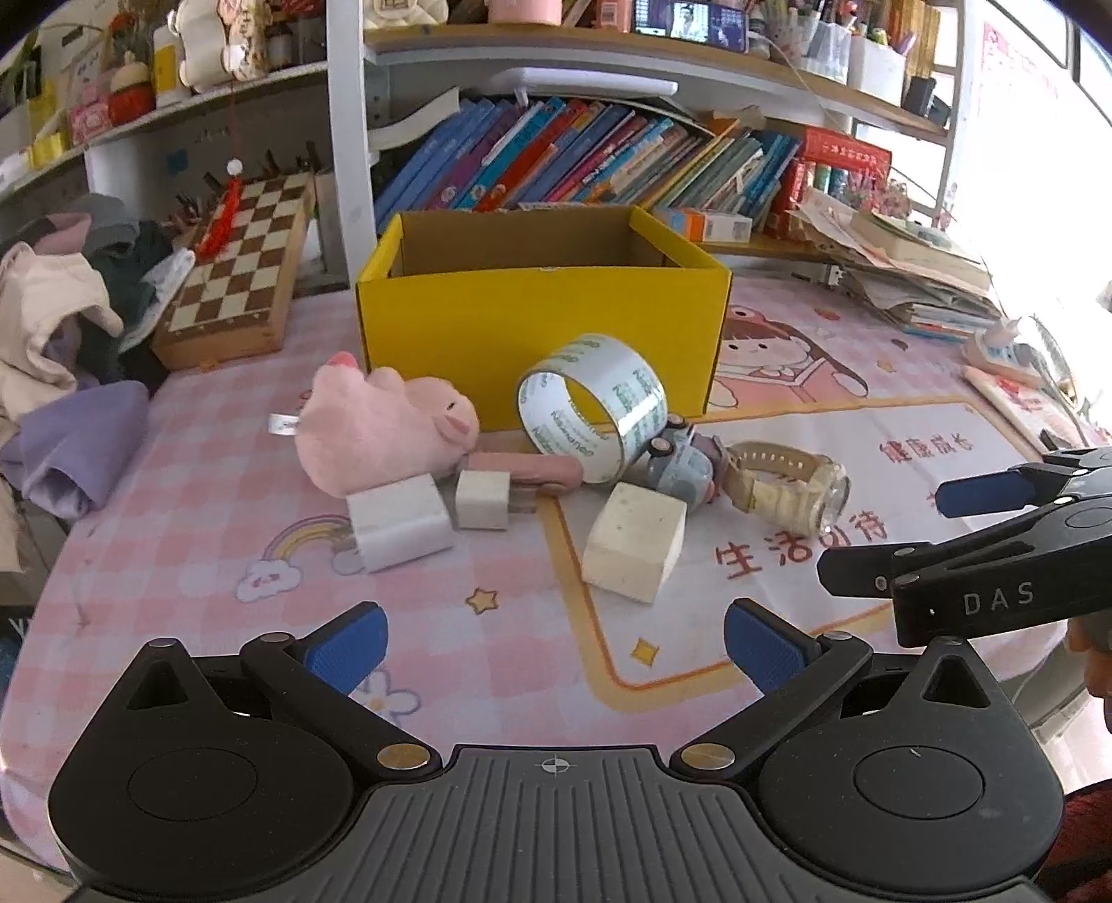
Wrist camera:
1. If you stood where the camera is, facing the same way, which way, left or right, would you turn your head to look straight at the wooden chessboard at (229, 312)?
left
2. Suppose the watch gets bumped rightward in the photo. Does that move it toward the centre?
no
3. Tapping the white eraser-like block at (634, 544) on its right side as the camera sees it: will that move the white eraser-like block at (634, 544) away from the watch?
yes
4. If you ran np.fliplr on the photo, which side would the wooden chessboard at (229, 312) appear on, left or right?
right
